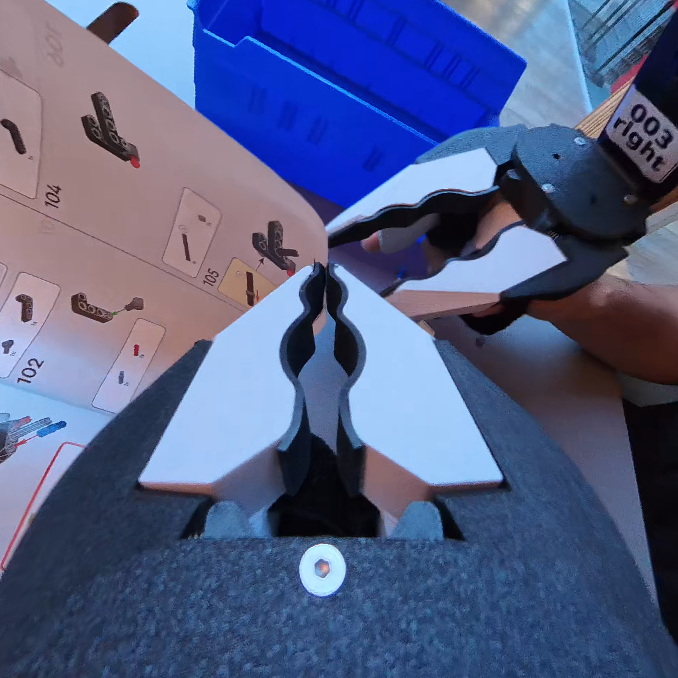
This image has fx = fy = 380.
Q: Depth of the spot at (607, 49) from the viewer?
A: Close to 132.4 inches.
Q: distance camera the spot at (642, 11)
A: 128.0 inches.
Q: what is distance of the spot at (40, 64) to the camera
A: Close to 4.8 inches.
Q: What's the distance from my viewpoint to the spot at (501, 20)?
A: About 104.3 inches.
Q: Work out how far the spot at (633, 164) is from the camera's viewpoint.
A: Roughly 7.1 inches from the viewpoint.
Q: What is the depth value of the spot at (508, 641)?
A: Roughly 1.9 inches.
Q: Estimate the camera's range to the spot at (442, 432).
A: I'd say 3.0 inches.
